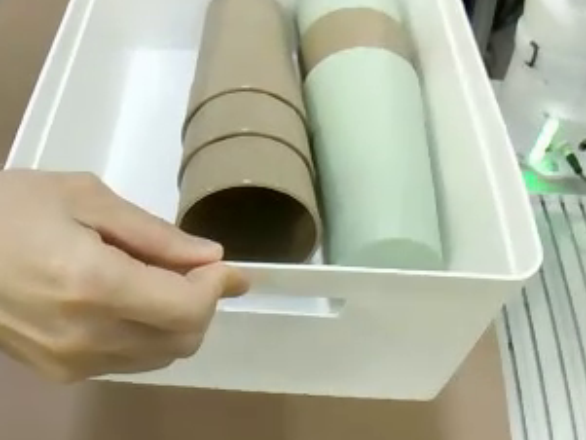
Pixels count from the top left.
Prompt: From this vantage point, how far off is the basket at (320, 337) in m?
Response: Roughly 0.360 m

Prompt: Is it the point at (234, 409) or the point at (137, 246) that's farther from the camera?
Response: The point at (234, 409)

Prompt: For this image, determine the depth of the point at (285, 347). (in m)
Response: Roughly 0.368 m

